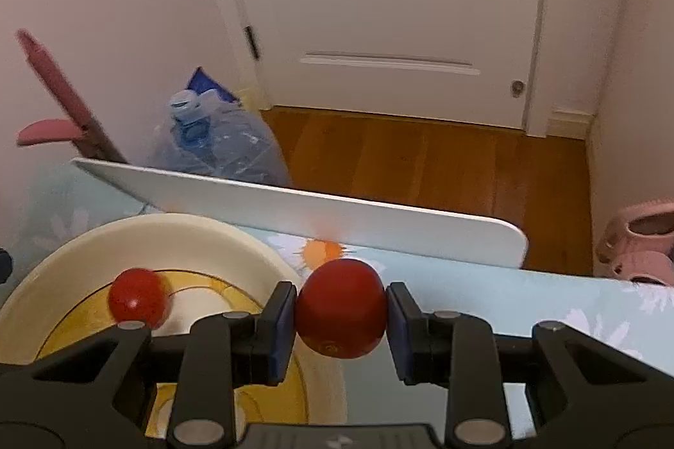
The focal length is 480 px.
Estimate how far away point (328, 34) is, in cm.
123.1
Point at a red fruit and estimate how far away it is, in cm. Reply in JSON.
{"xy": [343, 302], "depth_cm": 12.6}
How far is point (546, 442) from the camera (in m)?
0.052
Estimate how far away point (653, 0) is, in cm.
70.4
